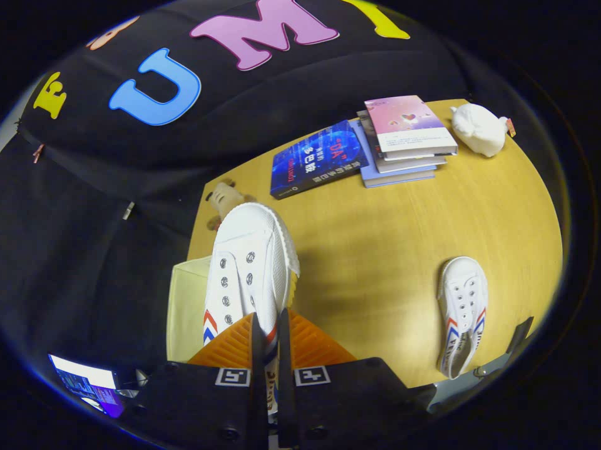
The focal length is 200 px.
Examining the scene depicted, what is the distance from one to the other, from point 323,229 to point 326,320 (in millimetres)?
224

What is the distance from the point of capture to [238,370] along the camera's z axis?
0.199 ft

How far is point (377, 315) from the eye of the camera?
31.4cm

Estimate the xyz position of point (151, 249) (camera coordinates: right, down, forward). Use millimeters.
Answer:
(-826, 149, 920)

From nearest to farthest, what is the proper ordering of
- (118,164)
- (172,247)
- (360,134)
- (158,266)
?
1. (360,134)
2. (118,164)
3. (158,266)
4. (172,247)

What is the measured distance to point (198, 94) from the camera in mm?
483

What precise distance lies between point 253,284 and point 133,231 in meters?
1.124

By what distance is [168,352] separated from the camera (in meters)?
0.287

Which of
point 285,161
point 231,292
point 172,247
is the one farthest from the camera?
point 172,247

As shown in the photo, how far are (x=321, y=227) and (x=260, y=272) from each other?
0.331 m

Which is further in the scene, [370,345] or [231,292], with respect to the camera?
[370,345]

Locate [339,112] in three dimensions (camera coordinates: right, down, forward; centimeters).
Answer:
(15.2, -45.2, 61.5)

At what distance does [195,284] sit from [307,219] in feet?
1.085

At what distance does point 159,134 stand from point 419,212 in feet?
2.994

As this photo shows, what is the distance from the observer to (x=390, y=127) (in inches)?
14.58

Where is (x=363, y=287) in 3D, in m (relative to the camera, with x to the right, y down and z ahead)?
(0.120, 0.130, 0.354)

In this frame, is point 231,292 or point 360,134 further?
point 360,134

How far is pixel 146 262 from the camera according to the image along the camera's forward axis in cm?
86.9

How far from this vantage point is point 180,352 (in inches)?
12.17

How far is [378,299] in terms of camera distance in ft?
1.076

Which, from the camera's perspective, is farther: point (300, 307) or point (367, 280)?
point (300, 307)

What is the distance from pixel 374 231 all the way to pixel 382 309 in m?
0.173

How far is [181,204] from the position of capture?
3.374ft
